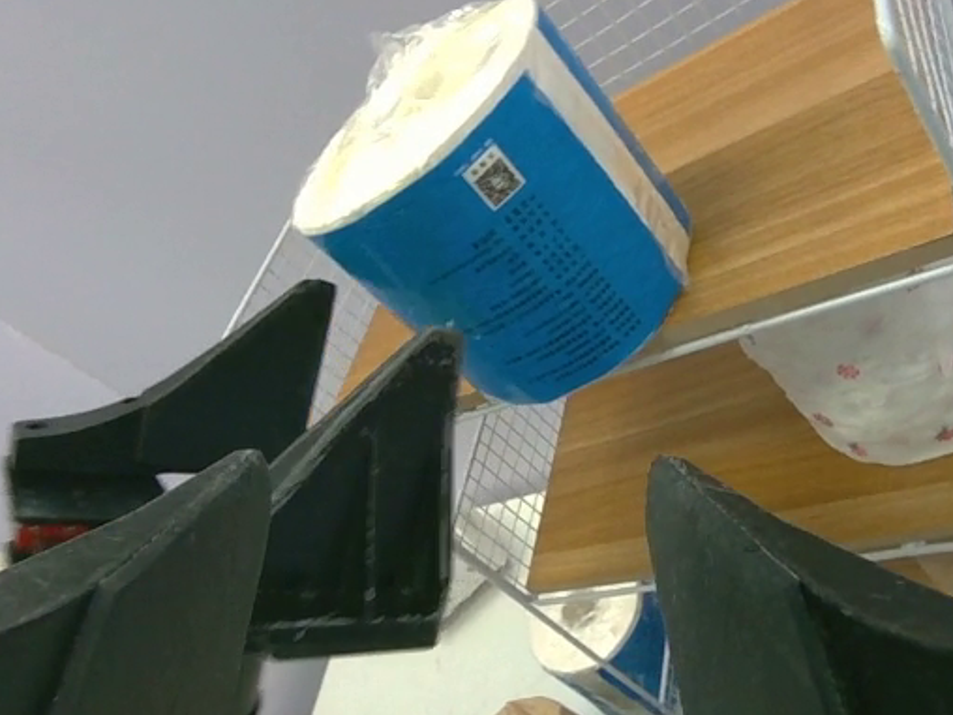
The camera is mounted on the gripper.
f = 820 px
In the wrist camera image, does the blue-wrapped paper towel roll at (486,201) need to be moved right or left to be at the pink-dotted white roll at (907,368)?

Right.

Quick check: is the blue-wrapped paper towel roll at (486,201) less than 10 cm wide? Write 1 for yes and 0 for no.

0

